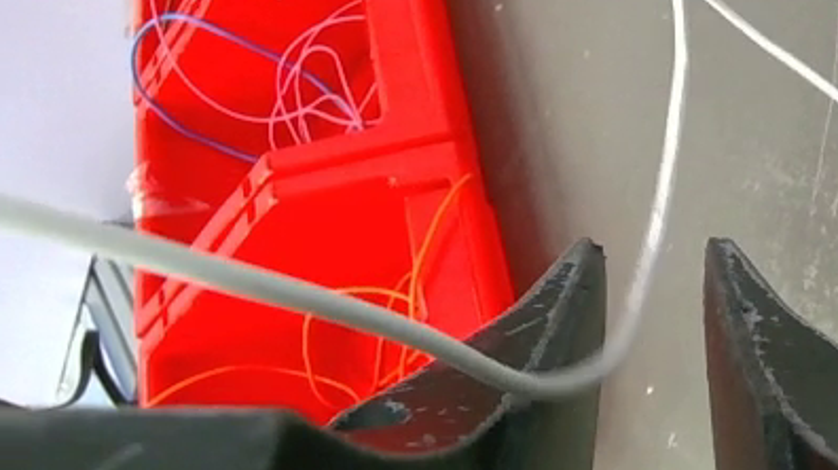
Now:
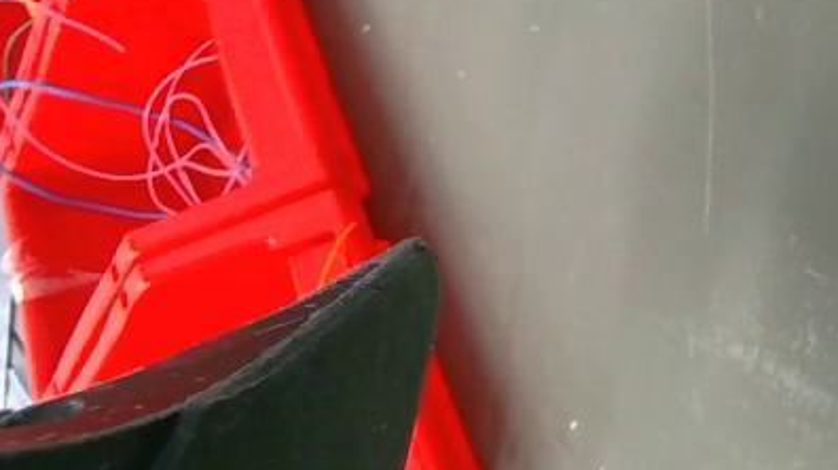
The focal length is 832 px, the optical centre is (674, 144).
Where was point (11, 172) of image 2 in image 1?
[151, 99]
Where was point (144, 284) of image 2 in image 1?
[274, 201]
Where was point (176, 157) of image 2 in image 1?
[300, 106]
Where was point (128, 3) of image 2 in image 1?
out of view
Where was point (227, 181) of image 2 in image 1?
[346, 128]
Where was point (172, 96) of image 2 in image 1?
[308, 48]
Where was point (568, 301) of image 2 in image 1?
[662, 271]
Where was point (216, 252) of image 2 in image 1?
[342, 182]
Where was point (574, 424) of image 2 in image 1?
[650, 389]
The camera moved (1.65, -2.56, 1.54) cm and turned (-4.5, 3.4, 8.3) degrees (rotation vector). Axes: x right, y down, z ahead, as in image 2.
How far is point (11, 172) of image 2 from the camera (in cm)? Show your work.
Match in image 1: (151, 99)
Lens distortion: too large to triangulate
Estimated depth ≈ 35.4 cm
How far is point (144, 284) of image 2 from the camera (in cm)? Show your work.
Match in image 1: (274, 201)
Lens distortion: small
Without the rotation = (274, 201) rotated by (4.5, -3.4, -8.3) degrees = (222, 199)
Shift in y = 199 - 284 = -85 px
Pixels from centre = 199 - 144 = 55 px
Depth = (focal length · move down - pixels from centre · move ahead) / shift = (832 · (-2.56) - 55 · 1.54) / (-85) = (-2129.92 - 84.7) / (-85) = -2214.62 / (-85) = 26.1 cm
